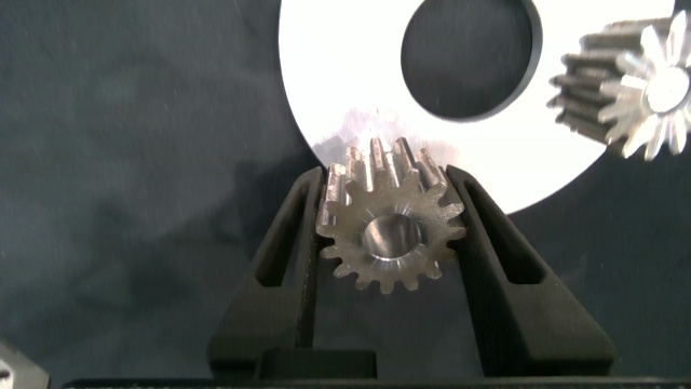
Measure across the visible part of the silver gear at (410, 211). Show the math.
Actual size ~ 4.0 cm
Edges: (317, 224), (462, 205)
Size in the image = sqrt((462 - 317)**2 + (224 - 205)**2) = 146 px
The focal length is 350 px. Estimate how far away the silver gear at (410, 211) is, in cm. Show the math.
Depth = focal length * actual size / size in the image = 350 * 4.0 / 146 = 9.6 cm
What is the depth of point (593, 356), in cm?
6.1
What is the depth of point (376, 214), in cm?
9.4
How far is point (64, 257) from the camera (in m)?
0.167
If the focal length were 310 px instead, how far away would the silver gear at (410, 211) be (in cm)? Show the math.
Depth = focal length * actual size / size in the image = 310 * 4.0 / 146 = 8.5 cm
